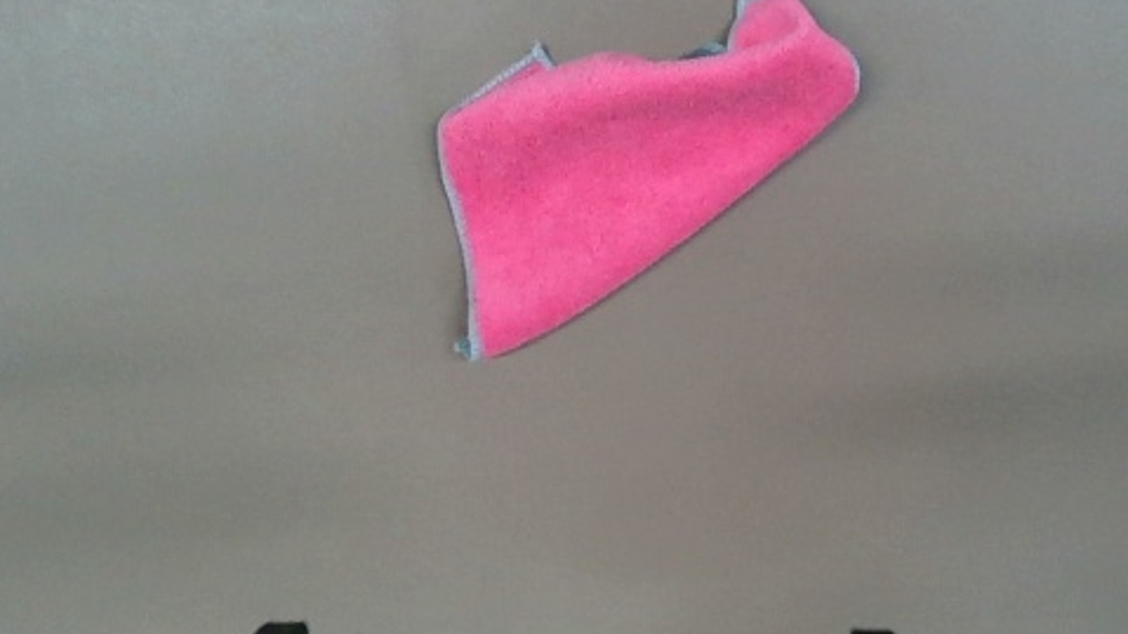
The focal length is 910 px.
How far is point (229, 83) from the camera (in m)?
0.52
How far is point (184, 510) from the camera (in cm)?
57.5
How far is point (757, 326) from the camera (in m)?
0.55
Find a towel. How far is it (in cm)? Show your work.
Pixel: (582, 168)
Endpoints: (462, 251), (802, 3)
Span in pixels = √((802 − 462)² + (251 − 3)²) = 421 px
Physical span ≈ 23.7 cm
Distance from the camera = focal length × physical span ÷ span in pixels = 910 × 23.7 ÷ 421 = 51.2 cm
